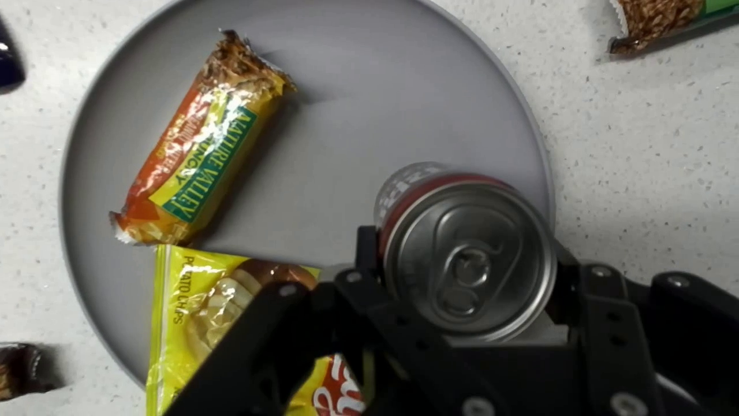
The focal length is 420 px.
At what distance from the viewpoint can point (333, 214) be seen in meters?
0.24

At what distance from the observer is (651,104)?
23.0cm

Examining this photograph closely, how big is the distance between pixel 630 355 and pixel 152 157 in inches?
8.43

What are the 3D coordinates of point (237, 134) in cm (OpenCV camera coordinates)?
(-6.7, -3.4, 20.7)

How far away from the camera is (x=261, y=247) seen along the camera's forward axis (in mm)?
242

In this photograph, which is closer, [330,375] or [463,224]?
[463,224]

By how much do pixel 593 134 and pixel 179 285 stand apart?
0.23 m

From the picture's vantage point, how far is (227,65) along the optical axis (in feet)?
0.67

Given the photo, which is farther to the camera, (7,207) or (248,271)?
(7,207)

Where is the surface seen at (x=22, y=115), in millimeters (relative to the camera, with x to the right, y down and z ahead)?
(-198, -49, 237)

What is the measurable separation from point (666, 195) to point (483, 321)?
6.42 inches

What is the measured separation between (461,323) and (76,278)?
213mm

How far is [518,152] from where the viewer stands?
0.743 feet

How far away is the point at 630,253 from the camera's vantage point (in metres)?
0.24

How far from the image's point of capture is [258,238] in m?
0.24

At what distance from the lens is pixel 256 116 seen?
0.20m

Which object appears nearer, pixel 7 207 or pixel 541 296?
pixel 541 296

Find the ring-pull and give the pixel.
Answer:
[463,279]
